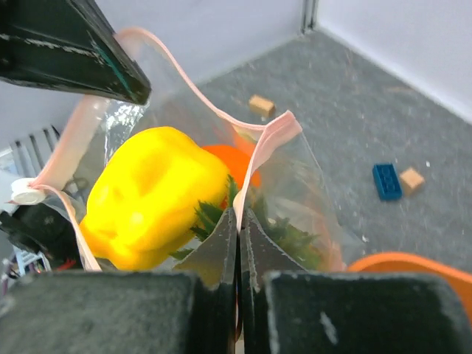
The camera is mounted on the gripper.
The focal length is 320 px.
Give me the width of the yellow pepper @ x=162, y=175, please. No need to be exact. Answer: 2 inches.
